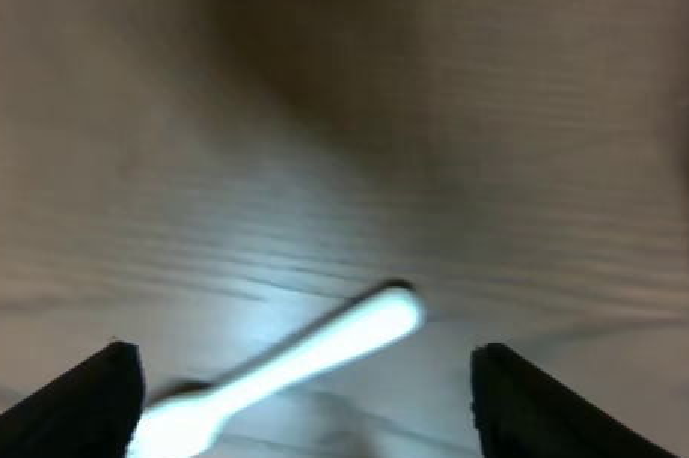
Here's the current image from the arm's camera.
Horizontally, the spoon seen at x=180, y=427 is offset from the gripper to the left.
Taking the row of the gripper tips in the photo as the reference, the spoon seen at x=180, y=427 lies below it.
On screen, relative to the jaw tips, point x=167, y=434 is lower.
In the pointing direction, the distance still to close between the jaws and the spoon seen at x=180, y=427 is 3 inches.
